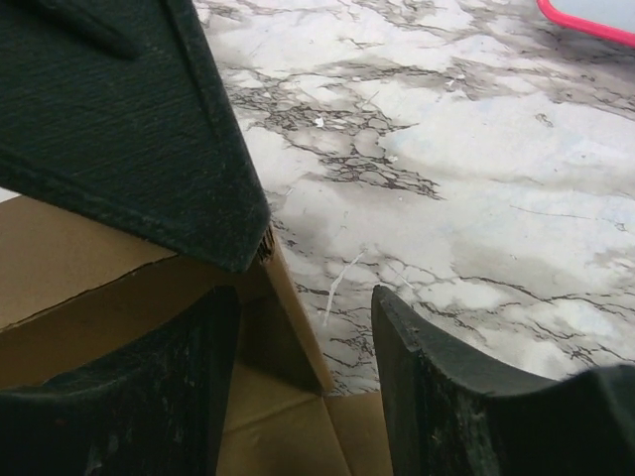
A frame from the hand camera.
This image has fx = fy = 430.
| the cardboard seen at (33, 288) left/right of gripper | left |
